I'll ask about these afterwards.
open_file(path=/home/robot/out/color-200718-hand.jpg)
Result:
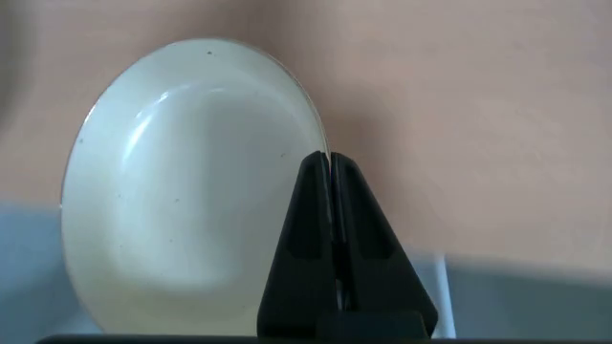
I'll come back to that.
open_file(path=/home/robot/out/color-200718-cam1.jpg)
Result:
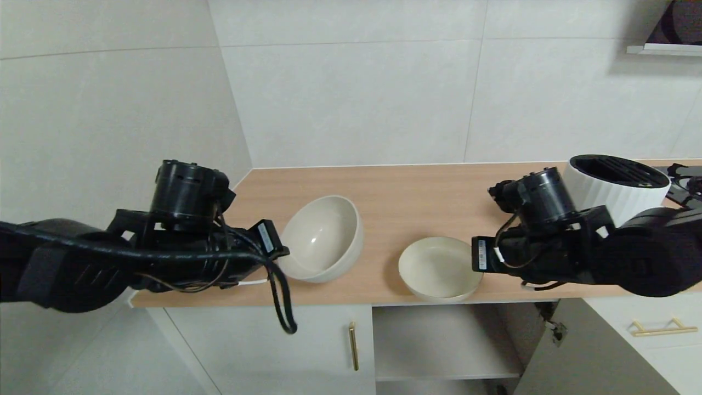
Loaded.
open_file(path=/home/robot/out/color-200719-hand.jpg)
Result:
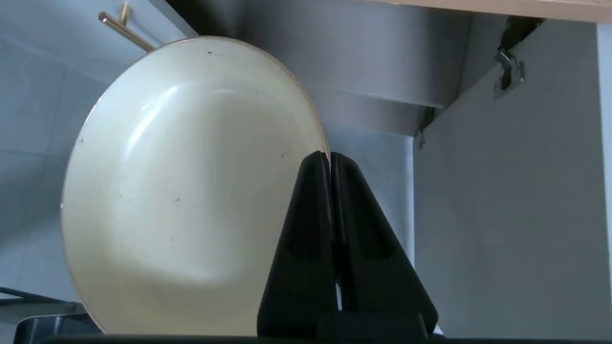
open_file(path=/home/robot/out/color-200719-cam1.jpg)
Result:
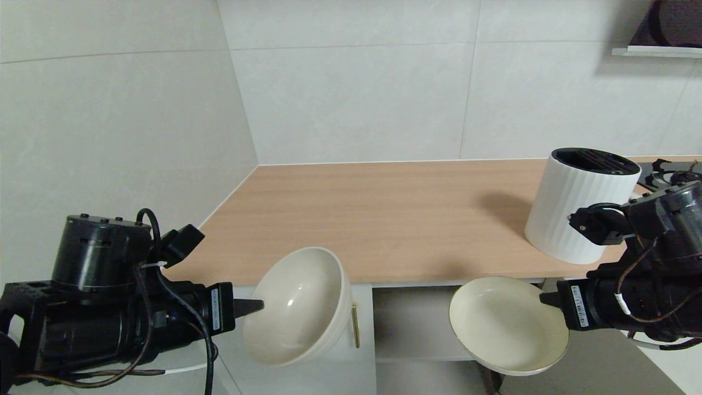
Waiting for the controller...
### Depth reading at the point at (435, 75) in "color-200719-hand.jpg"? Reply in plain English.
Depth: 561 millimetres.

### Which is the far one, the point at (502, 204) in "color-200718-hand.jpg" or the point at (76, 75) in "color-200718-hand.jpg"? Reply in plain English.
My answer is the point at (76, 75) in "color-200718-hand.jpg".

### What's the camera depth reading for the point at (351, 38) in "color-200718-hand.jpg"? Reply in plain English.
About 229 millimetres from the camera.

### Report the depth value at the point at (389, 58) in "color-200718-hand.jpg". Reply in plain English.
Depth: 220 millimetres.

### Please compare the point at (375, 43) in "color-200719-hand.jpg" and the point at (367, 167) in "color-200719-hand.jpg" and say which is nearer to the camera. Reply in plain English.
That would be the point at (375, 43) in "color-200719-hand.jpg".

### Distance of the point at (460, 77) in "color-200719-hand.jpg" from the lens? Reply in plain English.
Roughly 557 millimetres.

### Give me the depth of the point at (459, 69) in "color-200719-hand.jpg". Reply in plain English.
The point at (459, 69) in "color-200719-hand.jpg" sits about 555 millimetres away.

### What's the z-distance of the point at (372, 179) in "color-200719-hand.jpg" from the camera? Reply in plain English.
That's 871 millimetres.

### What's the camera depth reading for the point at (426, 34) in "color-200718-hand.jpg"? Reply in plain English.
The depth is 218 millimetres.

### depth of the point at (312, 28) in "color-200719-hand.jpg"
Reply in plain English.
Its depth is about 602 millimetres.

